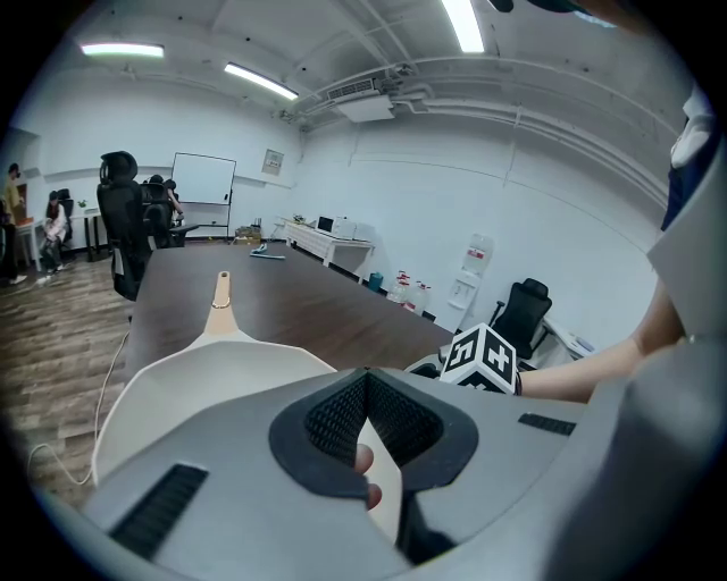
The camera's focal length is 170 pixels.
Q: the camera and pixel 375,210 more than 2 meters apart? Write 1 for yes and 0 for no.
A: 1
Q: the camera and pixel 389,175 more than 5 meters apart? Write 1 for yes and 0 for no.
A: 0
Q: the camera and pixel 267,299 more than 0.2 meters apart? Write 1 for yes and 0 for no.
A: 1
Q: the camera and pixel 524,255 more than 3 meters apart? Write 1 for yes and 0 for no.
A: 0
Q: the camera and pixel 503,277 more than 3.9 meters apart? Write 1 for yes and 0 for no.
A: 0
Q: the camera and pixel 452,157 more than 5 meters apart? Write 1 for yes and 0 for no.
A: 0
